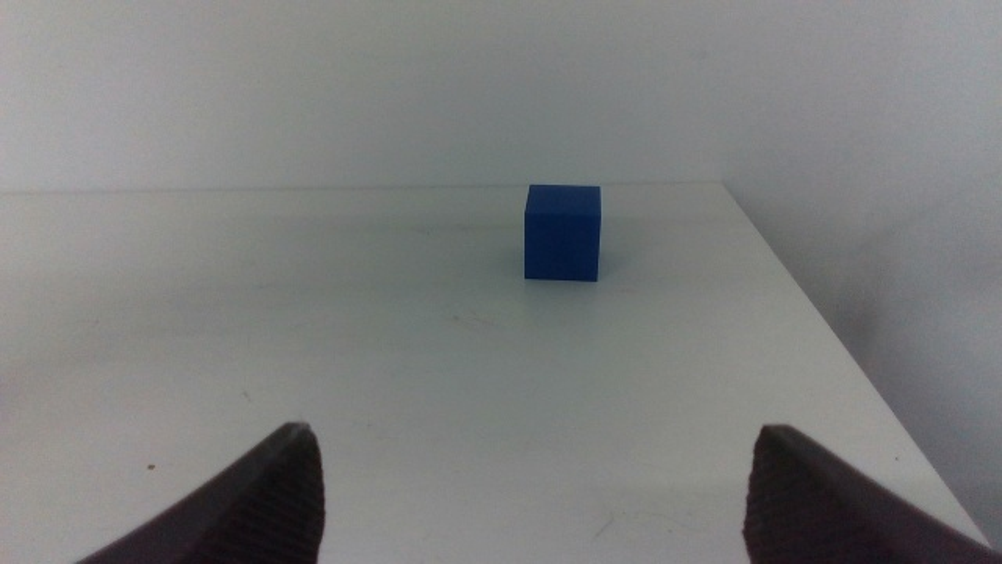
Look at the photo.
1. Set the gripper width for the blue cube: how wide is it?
0.050 m.
